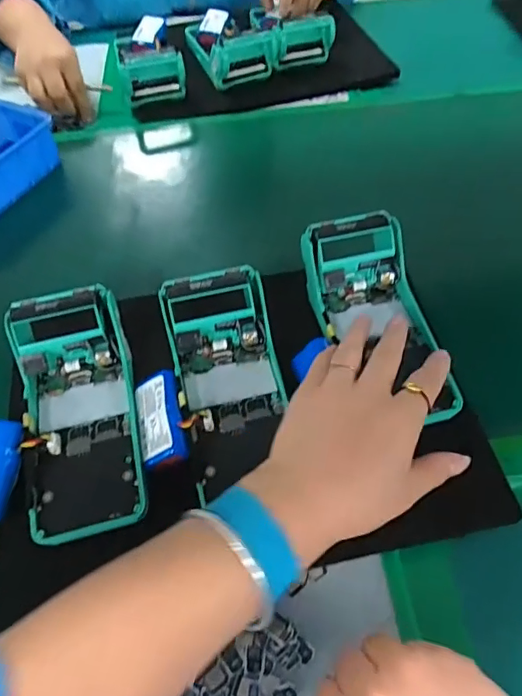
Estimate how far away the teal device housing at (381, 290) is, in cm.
38.0
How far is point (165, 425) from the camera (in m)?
0.348
